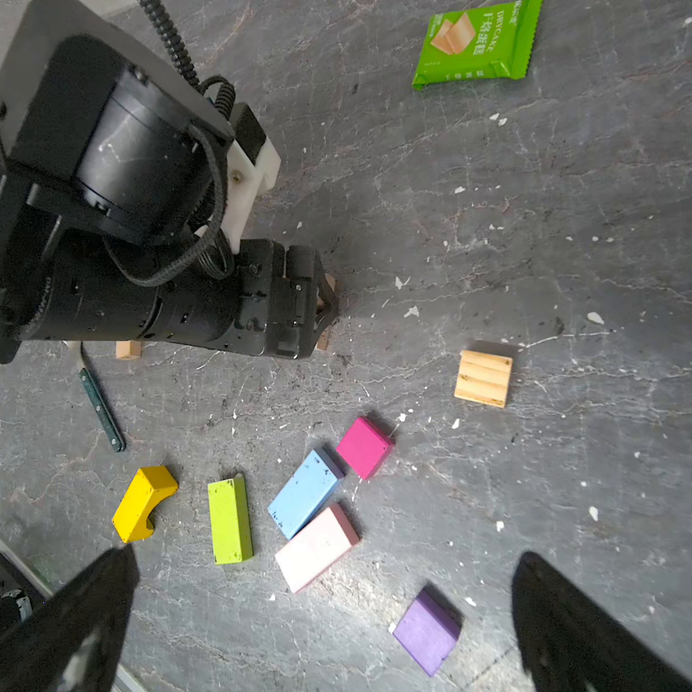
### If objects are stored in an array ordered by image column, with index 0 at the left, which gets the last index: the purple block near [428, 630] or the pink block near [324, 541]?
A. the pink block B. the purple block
B.

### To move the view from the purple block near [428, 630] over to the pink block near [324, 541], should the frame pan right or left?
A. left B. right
A.

